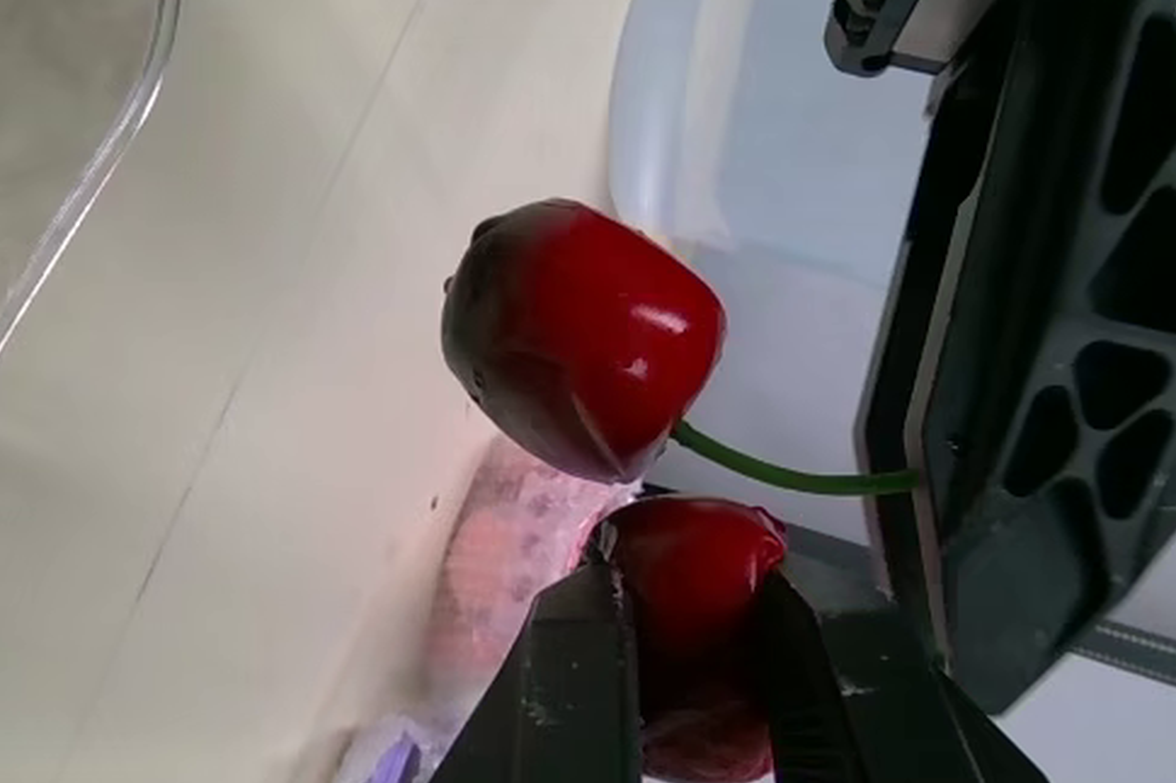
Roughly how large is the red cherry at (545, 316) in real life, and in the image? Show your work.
True size ≈ 2.7 cm
Edge pixels: (463, 262), (685, 410)
Size in the image = sqrt((685 - 463)^2 + (410 - 262)^2) = 267 px
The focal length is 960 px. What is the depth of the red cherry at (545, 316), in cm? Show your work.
Distance from the camera = focal length * true size / size in the image = 960 * 2.7 / 267 = 9.7 cm
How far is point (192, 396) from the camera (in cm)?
26.8
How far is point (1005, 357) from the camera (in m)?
0.088
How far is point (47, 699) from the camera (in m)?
0.251
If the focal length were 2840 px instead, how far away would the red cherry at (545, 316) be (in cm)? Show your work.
Distance from the camera = focal length * true size / size in the image = 2840 * 2.7 / 267 = 28.7 cm
